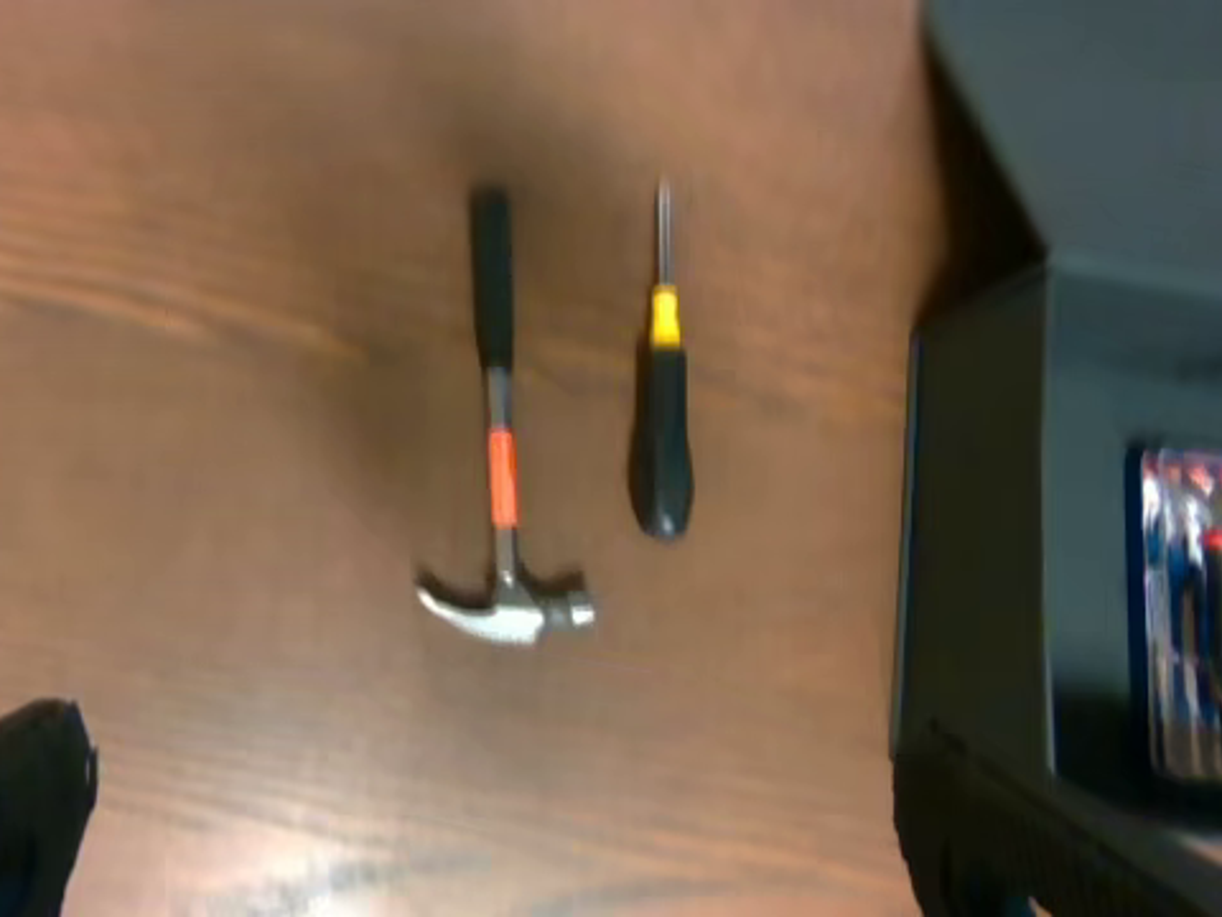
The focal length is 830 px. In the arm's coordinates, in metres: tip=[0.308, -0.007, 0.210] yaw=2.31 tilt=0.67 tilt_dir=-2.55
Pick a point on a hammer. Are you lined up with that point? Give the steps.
Hammer: pixel (528, 610)
Spot straight below the gripper: (424, 668)
Error right in the picture ~ 0.037 m
Error up in the picture ~ 0.022 m
Picture right, in the arm's axes = (cos(yaw), sin(yaw)) = (cos(2.31), sin(2.31)) = (-0.674, 0.739)
Picture up, in the arm's axes = (-sin(yaw), cos(yaw)) = (-0.739, -0.674)
Move = error right * picture right + error up * picture up = 0.037 * (-0.674, 0.739) + 0.022 * (-0.739, -0.674) = (-0.041, 0.013) m
Target = tip + move = (0.308, -0.007) + (-0.041, 0.013) = (0.267, 0.006) m
Distance to move = sqrt((-0.041)**2 + 0.013**2) = 0.043 m
Lined up (within 0.02 m)? 0.043 >= 0.02, so no
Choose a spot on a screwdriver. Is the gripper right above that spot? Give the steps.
Screwdriver: pixel (658, 475)
Spot straight below the gripper: (424, 668)
Error right in the picture ~ 0.087 m
Error up in the picture ~ 0.073 m
Picture right, in the arm's axes = (cos(yaw), sin(yaw)) = (cos(2.31), sin(2.31)) = (-0.674, 0.739)
Picture up, in the arm's axes = (-sin(yaw), cos(yaw)) = (-0.739, -0.674)
Move = error right * picture right + error up * picture up = 0.087 * (-0.674, 0.739) + 0.073 * (-0.739, -0.674) = (-0.113, 0.015) m
Target = tip + move = (0.308, -0.007) + (-0.113, 0.015) = (0.195, 0.008) m
Distance to move = sqrt((-0.113)**2 + 0.015**2) = 0.114 m
Lined up (within 0.02 m)? 0.114 >= 0.02, so no
